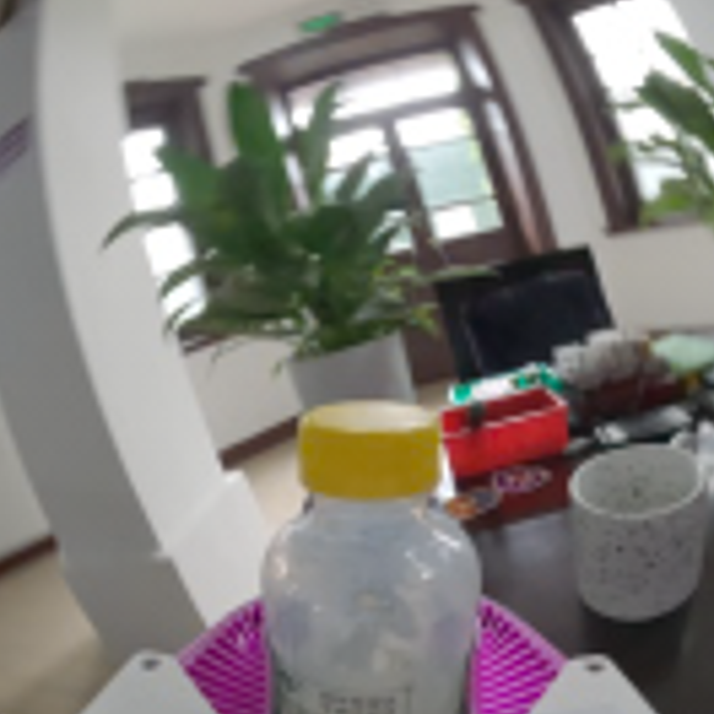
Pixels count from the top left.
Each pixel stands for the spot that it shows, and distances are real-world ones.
**Now find how far the point at column 154, row 375 is from the point at column 170, row 24.**
about 9.8 ft

**How far does the point at column 500, row 300 lie from the point of view of this shot?**
about 3.4 ft

**Please determine how far apart the point at column 500, row 300 and the point at column 110, row 305 are.**
about 3.3 ft

**What is the distance between the camera and the point at column 446, row 13?**
about 9.3 ft

**Nearer to camera: the point at column 170, row 24, or the point at column 154, row 375?**
the point at column 154, row 375

**Estimate the distance from the camera to the point at column 559, row 94.**
about 9.5 ft

